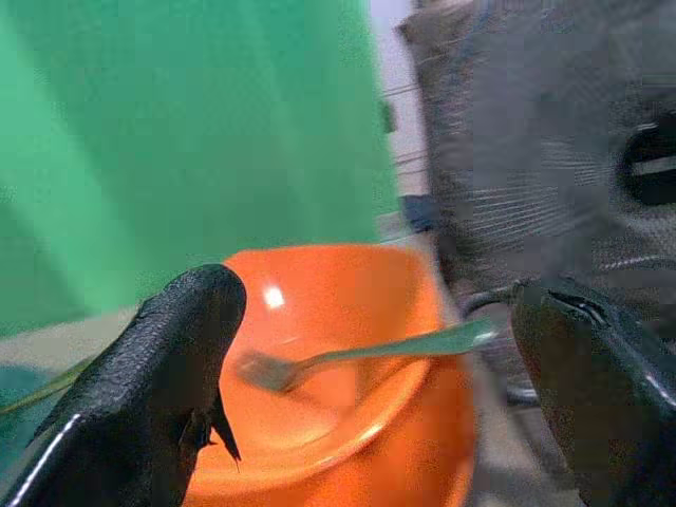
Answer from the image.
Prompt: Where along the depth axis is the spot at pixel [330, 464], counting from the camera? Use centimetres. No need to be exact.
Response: around 15 centimetres

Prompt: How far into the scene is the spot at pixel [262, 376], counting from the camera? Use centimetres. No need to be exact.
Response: around 27 centimetres

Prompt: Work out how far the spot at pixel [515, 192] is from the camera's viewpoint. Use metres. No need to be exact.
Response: around 0.45 metres

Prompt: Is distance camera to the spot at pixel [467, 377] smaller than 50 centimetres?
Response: yes

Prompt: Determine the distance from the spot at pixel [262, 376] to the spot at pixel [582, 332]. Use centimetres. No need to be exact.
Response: around 22 centimetres

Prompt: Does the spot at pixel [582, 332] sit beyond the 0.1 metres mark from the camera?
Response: no

